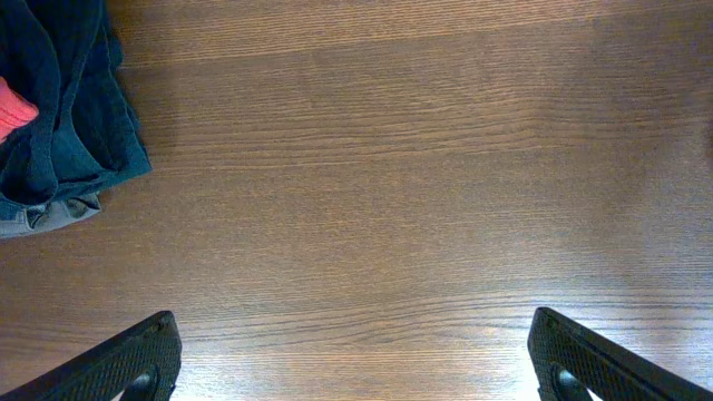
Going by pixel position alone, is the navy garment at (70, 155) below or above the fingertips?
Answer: The navy garment at (70, 155) appears above the fingertips in the frame.
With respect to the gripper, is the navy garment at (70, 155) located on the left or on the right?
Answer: Confirmed: left.
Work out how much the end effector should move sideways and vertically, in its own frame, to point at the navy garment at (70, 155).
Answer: Move the gripper 228 millimeters to the left and 21 millimeters down.
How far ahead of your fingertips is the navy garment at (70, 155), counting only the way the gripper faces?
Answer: Approximately 201 millimeters.
